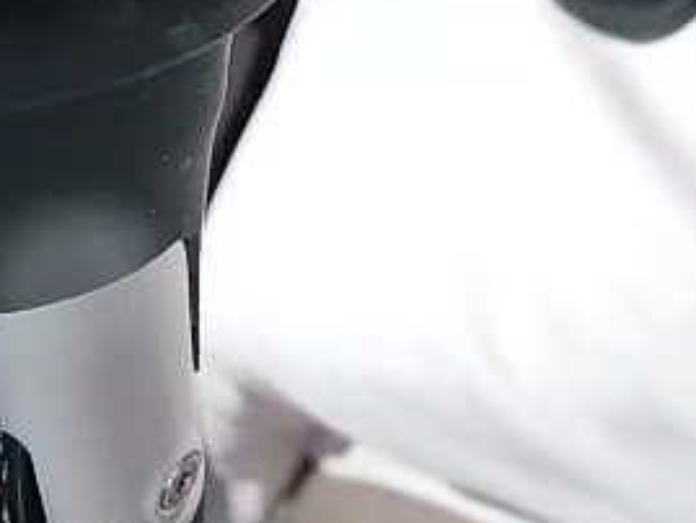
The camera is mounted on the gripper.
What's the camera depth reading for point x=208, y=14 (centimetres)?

6.1cm, roughly.

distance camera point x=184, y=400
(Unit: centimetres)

Approximately 9.2cm.

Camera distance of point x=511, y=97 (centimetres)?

It's roughly 39.7cm from the lens.

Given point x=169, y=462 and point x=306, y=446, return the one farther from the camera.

Point x=306, y=446, it's more distant.

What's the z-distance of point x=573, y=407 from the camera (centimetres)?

37.0cm or so.

